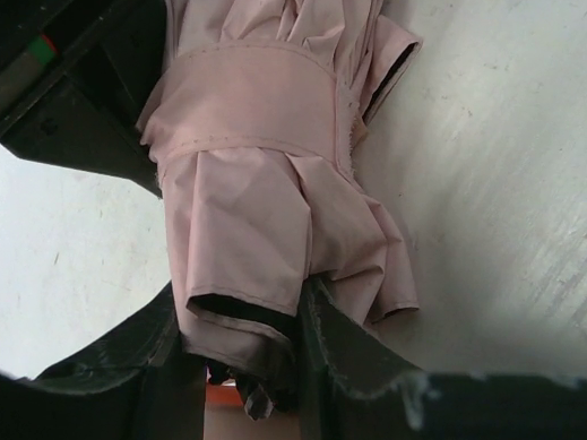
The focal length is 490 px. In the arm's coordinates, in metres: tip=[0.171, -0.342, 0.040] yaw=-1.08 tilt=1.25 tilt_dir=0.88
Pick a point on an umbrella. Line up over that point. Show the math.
Umbrella: at (287, 53)
Going straight down, the gripper lands at: (319, 278)
Gap right in the image ≈ 0.035 m (measured parallel to the ground, though from here the point appears left of the landing spot)
Gap up in the image ≈ 0.052 m
Image right, in the arm's axes = (cos(yaw), sin(yaw)) = (cos(-1.08), sin(-1.08)) = (0.471, -0.882)
Image up, in the arm's axes = (-sin(yaw), cos(yaw)) = (0.882, 0.471)
Move = gap right × image right + gap up × image up = 0.035 × (0.471, -0.882) + 0.052 × (0.882, 0.471) = (0.062, -0.006) m
Goal = tip + move = (0.171, -0.342) + (0.062, -0.006) = (0.233, -0.348) m
Length of the move = √(0.062² + (-0.006)²) = 0.062 m
Lined up already (within 0.02 m)? 0.062 ≥ 0.02, so no
